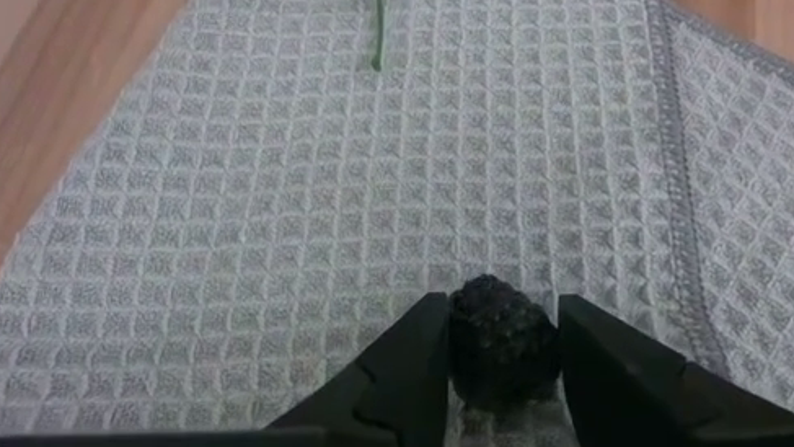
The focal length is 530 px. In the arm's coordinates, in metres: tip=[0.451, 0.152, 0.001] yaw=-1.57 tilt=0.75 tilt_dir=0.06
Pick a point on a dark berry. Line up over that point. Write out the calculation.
Dark berry: pixel (501, 345)
Where the gripper would land: (517, 317)
Gap right in the image ~ -0.003 m
Gap up in the image ~ -0.007 m
Image right, in the arm's axes = (cos(yaw), sin(yaw)) = (cos(-1.57), sin(-1.57)) = (0.001, -1.000)
Image up, in the arm's axes = (-sin(yaw), cos(yaw)) = (1.000, 0.001)
Move = gap right * image right + gap up * image up = -0.003 * (0.001, -1.000) + (-0.007) * (1.000, 0.001) = (-0.007, 0.003) m
New position = tip + move = (0.451, 0.152) + (-0.007, 0.003) = (0.444, 0.155) m
Length of the move = sqrt((-0.007)**2 + 0.003**2) = 0.008 m
Lined up before the move (within 0.02 m)? 0.008 < 0.02, so yes
